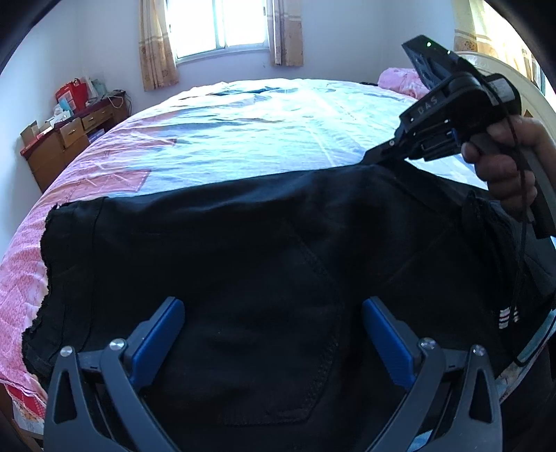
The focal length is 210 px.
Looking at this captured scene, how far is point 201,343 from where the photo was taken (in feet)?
0.275

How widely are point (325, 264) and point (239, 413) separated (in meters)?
0.082

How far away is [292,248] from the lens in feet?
0.358

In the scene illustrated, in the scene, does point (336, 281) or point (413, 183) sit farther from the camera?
point (413, 183)

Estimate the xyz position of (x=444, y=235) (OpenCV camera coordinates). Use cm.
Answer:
(12.9, -0.1, 11.9)

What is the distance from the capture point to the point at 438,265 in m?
0.106

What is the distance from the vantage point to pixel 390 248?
0.113 meters

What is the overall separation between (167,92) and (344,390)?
245.6cm

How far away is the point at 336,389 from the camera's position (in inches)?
2.78

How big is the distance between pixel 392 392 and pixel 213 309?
3.74 inches

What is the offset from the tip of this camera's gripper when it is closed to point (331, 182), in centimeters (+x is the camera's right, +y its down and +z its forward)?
(4.3, -7.3, 1.1)

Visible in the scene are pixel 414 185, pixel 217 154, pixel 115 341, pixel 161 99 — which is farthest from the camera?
pixel 161 99

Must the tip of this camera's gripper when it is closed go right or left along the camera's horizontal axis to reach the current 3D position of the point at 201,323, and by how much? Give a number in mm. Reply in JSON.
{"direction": "left", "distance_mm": 33}

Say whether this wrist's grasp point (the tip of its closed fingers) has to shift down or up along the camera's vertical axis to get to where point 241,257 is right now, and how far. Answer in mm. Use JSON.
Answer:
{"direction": "up", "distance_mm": 25}

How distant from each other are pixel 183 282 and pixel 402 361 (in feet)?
0.341

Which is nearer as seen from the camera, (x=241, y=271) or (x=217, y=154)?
(x=241, y=271)

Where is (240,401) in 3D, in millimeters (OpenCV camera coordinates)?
(-12, 67, 67)

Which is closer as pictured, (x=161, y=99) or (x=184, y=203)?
(x=184, y=203)

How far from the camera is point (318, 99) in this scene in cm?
47.5

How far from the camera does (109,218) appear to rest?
104 mm

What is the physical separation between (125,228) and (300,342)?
0.371 feet

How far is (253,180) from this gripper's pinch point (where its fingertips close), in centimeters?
7.6

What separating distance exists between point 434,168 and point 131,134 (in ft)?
1.656

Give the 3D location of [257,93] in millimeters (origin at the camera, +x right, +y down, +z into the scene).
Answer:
(-47, -500, 615)

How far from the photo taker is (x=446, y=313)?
0.087m

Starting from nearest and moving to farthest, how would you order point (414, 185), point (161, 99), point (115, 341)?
point (115, 341)
point (414, 185)
point (161, 99)

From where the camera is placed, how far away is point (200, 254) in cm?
10.5
